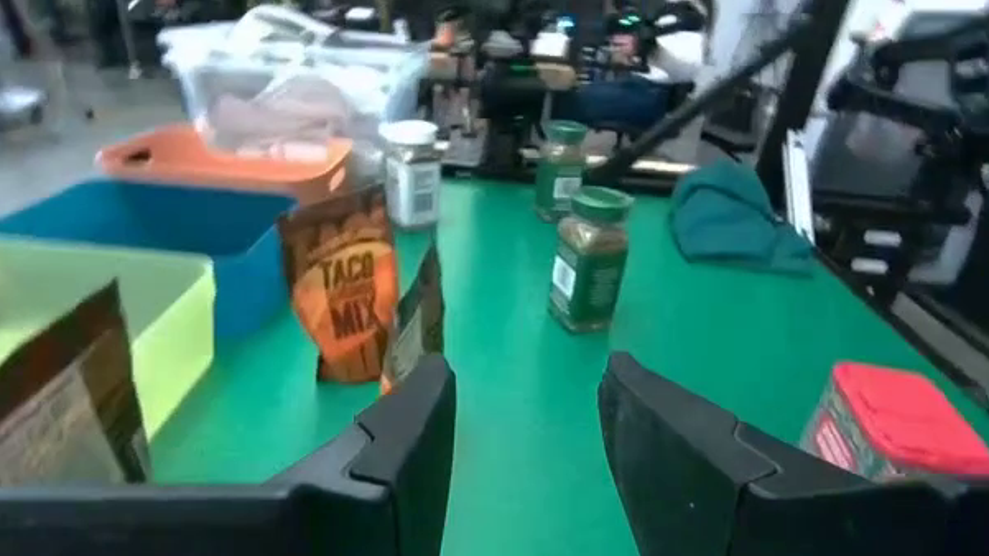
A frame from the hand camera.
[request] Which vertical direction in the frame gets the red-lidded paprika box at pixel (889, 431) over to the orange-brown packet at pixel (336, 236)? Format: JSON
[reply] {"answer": "up"}
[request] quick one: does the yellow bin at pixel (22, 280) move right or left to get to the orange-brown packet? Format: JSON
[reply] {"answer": "right"}
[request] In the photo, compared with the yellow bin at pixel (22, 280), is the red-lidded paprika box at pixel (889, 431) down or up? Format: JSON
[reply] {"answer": "down"}
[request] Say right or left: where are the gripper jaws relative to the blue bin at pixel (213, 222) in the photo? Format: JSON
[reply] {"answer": "right"}
